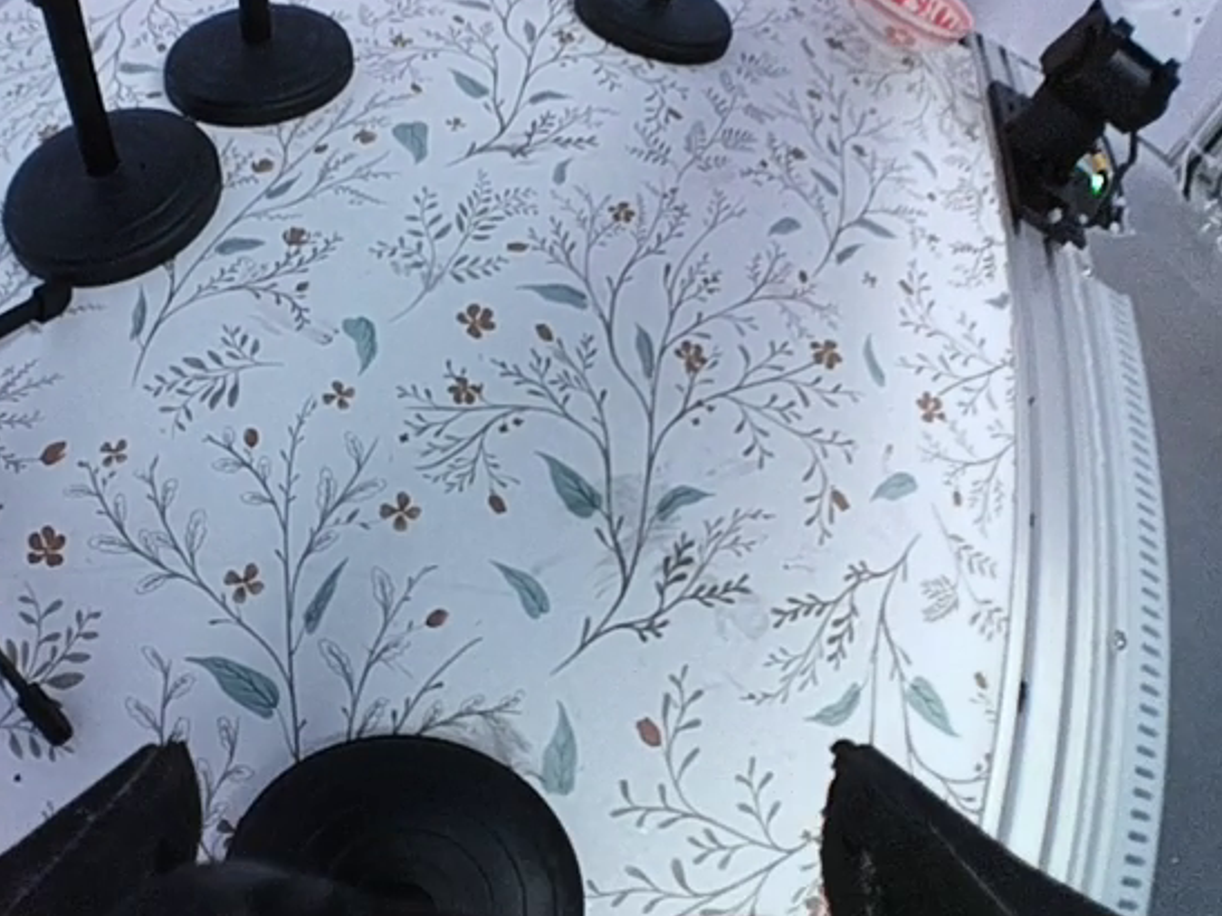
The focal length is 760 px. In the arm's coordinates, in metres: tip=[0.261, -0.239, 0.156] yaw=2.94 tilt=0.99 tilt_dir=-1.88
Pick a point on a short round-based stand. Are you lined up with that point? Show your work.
Short round-based stand: at (418, 823)
Spot straight below the gripper: (436, 809)
Error right in the image ≈ -0.005 m
Error up in the image ≈ -0.005 m
Image right, in the arm's axes = (cos(yaw), sin(yaw)) = (cos(2.94), sin(2.94)) = (-0.980, 0.200)
Image up, in the arm's axes = (-sin(yaw), cos(yaw)) = (-0.200, -0.980)
Move = error right × image right + error up × image up = -0.005 × (-0.980, 0.200) + (-0.005) × (-0.200, -0.980) = (0.006, 0.004) m
Target = tip + move = (0.261, -0.239) + (0.006, 0.004) = (0.267, -0.235) m
Length of the move = √(0.006² + 0.004²) = 0.007 m
Lined up (within 0.02 m)? 0.007 < 0.02, so yes
